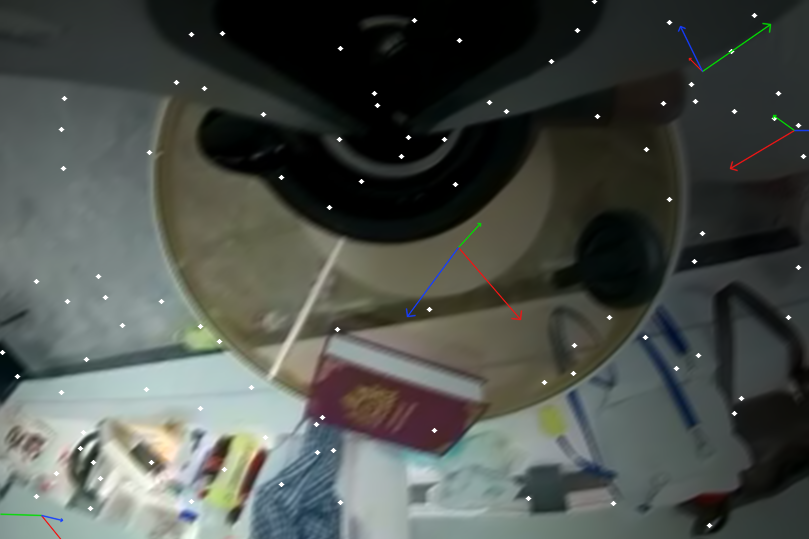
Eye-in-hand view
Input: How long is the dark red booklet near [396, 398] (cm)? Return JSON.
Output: {"result_cm": 22.2}
